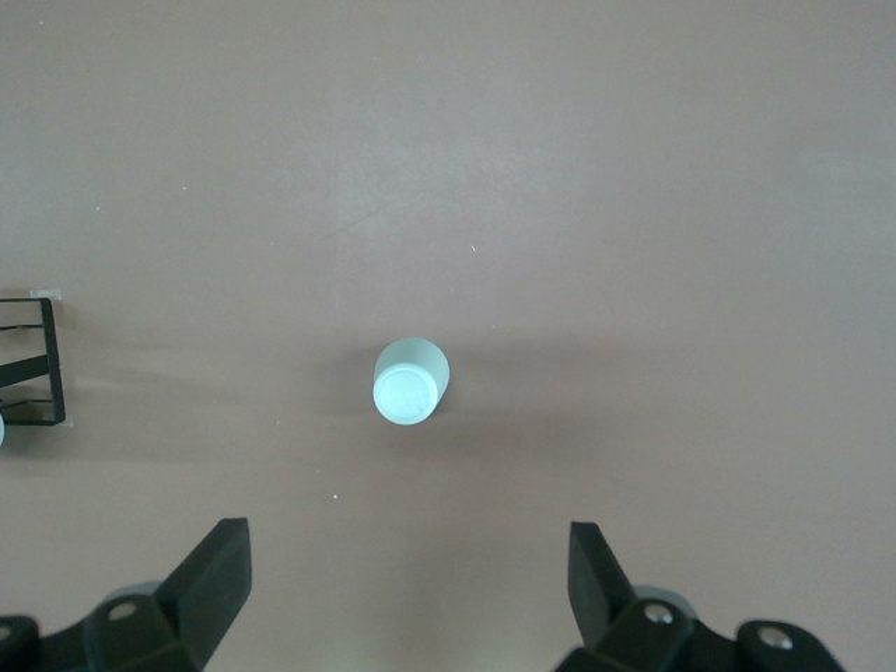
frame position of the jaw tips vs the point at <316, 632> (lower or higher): Higher.
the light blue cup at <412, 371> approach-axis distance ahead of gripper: 303 millimeters.
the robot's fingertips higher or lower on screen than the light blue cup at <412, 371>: Lower.
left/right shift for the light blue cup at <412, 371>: Left: 20 millimeters.
